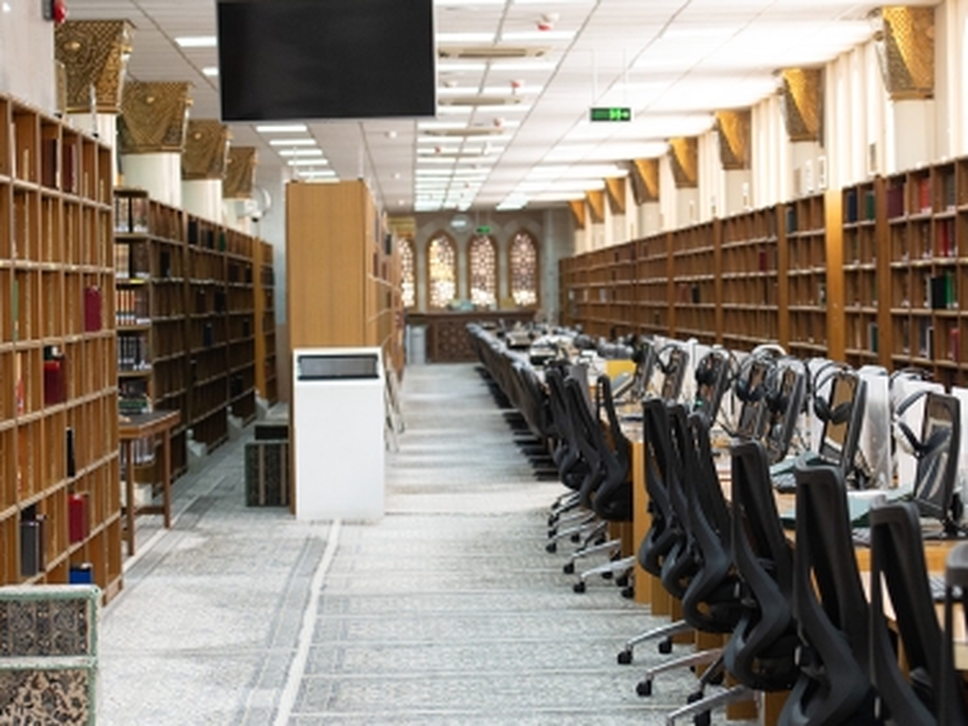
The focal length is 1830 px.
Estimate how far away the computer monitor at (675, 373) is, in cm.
1177.3
